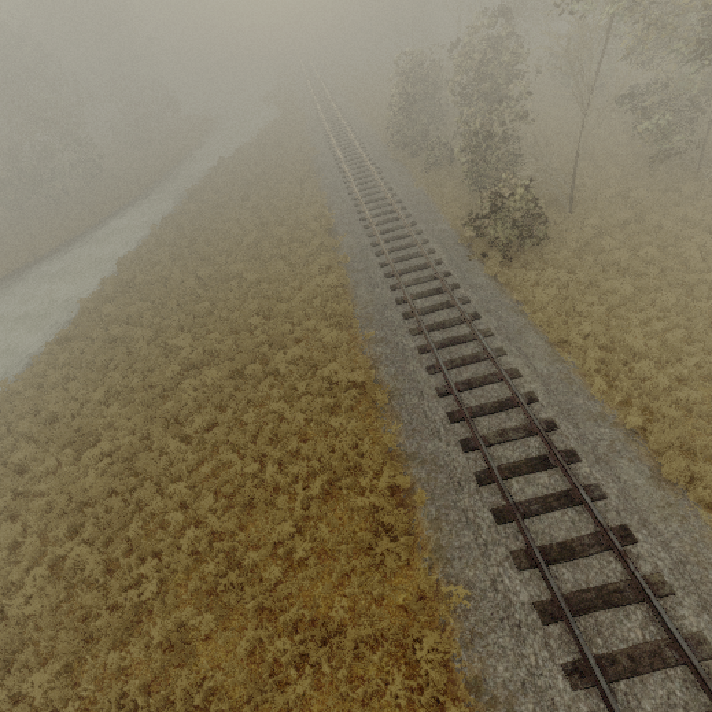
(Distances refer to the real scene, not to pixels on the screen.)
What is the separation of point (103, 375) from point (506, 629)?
17.0 m

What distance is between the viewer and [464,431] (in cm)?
1233

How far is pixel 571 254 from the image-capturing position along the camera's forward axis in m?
18.4

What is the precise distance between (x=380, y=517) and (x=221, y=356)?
9384mm

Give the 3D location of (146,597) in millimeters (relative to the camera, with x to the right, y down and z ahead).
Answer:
(-5376, 6115, 11245)

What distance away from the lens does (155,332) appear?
19698 mm

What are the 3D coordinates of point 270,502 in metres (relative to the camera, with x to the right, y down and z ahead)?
(-2.43, 4.09, 12.49)

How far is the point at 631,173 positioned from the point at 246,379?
21143mm

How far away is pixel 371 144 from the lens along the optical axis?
3233 cm

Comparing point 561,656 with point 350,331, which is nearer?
point 561,656

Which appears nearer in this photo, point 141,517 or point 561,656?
point 561,656

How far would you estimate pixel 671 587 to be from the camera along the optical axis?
9007 millimetres

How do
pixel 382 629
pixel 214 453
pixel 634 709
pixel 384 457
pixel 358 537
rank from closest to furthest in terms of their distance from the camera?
pixel 634 709 → pixel 382 629 → pixel 358 537 → pixel 384 457 → pixel 214 453

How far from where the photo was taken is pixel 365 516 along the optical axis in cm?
1181

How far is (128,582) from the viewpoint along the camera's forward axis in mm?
11181

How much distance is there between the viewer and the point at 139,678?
9.61 metres

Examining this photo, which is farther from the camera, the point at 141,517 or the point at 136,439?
the point at 136,439

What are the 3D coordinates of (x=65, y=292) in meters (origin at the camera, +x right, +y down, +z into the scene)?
(-18.08, -3.95, 25.87)

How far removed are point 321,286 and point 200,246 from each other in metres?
9.51

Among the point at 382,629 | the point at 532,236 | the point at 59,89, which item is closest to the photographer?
the point at 382,629
